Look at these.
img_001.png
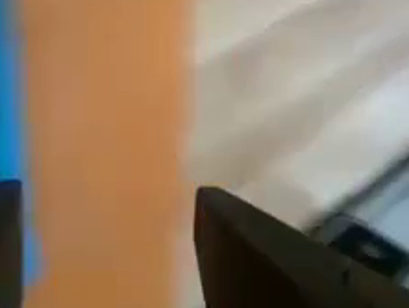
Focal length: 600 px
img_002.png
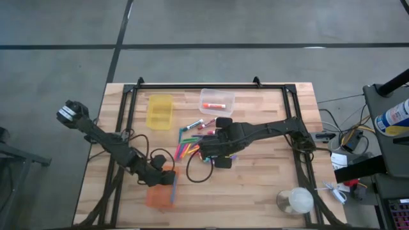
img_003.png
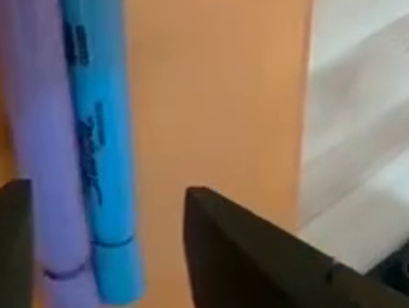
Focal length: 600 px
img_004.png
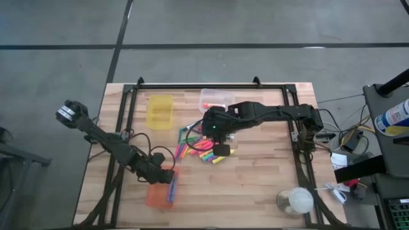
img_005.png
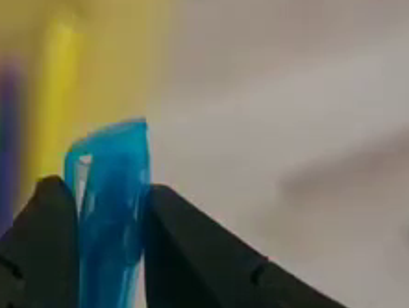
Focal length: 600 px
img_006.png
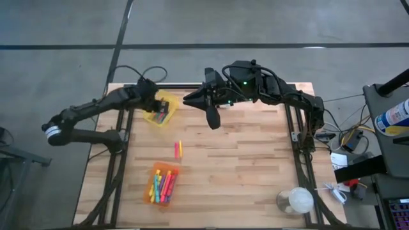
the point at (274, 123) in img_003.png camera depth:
24 cm.
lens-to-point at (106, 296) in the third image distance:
19 cm.
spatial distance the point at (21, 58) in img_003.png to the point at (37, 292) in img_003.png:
8 cm.
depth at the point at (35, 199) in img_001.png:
20 cm.
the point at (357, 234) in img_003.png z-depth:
32 cm.
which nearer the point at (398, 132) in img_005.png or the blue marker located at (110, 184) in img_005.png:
The blue marker located at (110, 184) in img_005.png.
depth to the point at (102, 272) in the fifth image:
10 cm.
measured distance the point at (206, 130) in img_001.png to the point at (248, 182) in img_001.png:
5 cm.
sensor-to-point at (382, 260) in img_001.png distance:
34 cm.
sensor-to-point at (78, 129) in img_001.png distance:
20 cm.
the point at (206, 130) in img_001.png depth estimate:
25 cm.
